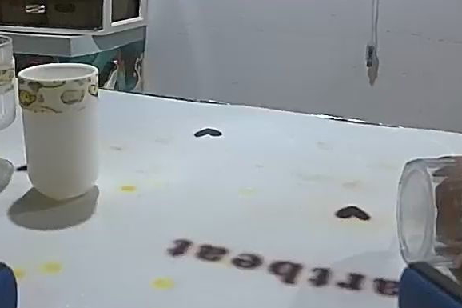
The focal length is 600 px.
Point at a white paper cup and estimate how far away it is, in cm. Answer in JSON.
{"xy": [55, 94], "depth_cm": 42.8}
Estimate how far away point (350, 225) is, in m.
0.43
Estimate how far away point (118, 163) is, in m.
0.54
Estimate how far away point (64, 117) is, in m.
0.43
